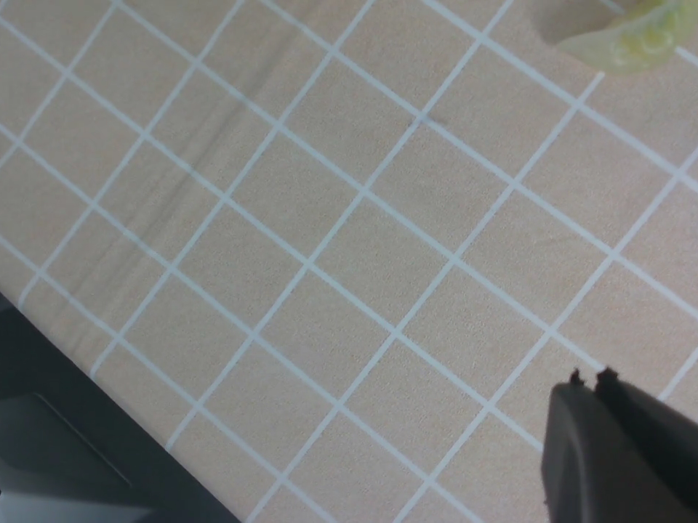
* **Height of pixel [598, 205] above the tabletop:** 0.0 cm.
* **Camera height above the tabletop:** 28.3 cm.
